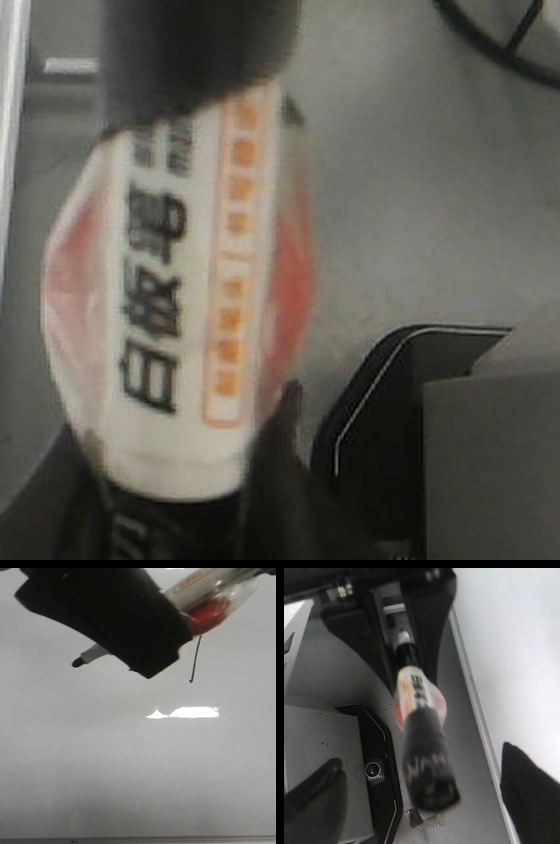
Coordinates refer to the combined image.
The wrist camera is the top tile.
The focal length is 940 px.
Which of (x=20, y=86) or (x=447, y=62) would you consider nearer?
(x=20, y=86)

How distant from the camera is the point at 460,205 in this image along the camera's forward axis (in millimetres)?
1149

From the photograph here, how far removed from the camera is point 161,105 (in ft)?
0.269

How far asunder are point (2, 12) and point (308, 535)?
0.407m

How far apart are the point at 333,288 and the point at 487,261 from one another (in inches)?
7.04

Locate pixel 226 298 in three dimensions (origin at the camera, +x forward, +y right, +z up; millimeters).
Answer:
(88, -5, -2)

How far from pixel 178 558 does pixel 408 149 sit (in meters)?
1.099

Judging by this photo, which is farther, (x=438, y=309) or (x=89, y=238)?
(x=438, y=309)

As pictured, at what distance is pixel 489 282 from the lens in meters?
1.123

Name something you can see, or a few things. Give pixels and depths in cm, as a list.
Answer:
- black-and-white marker pen (184, 294): 8.7 cm

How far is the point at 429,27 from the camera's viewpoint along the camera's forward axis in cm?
121.1

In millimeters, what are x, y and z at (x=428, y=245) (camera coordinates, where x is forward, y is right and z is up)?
(1134, 171, 39)

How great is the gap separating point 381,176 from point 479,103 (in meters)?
0.151

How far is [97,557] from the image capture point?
0.099 metres

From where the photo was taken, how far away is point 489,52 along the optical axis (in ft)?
3.907

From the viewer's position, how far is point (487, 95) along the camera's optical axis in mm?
1186

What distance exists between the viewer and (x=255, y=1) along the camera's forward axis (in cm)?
8.0

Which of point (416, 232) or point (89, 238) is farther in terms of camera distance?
point (416, 232)
